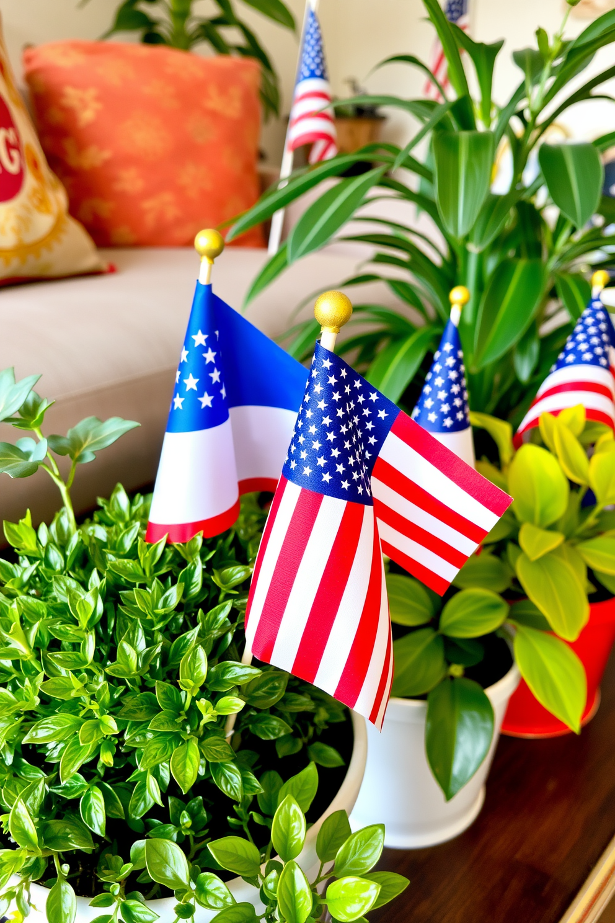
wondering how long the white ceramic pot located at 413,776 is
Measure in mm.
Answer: It measures roughly 178 millimetres.
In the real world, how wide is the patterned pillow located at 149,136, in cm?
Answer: Just about 42.0 centimetres.
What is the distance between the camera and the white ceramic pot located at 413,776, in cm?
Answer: 68.5 centimetres.
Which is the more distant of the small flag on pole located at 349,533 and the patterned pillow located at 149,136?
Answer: The patterned pillow sits farther back.
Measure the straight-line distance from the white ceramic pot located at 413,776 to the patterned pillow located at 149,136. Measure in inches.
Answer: Estimated: 42.4 inches.
